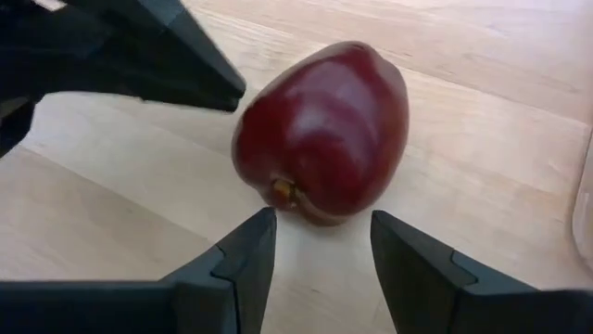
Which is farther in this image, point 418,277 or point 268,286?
point 268,286

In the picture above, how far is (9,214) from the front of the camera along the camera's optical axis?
0.607 ft

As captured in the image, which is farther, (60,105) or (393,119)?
(60,105)

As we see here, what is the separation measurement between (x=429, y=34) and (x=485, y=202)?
11.1 cm

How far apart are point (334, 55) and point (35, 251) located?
7.88 inches

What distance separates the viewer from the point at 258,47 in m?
0.21

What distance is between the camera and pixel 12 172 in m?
0.20

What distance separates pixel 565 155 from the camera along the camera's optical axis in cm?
15.8

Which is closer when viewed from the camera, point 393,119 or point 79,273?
point 393,119

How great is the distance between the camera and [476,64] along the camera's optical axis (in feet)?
0.60

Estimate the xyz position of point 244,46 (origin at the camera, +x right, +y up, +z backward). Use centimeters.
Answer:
(-3.9, 8.3, -20.7)

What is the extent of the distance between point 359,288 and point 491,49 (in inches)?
6.41

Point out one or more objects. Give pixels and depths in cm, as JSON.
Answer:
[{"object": "apple", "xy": [323, 130], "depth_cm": 10.9}]

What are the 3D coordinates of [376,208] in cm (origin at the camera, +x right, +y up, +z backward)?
(4.1, -2.1, -16.0)

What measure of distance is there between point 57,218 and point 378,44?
0.23 m

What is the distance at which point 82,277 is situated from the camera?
166 millimetres

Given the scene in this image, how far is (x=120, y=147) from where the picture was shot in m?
0.19

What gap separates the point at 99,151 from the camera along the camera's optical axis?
193mm
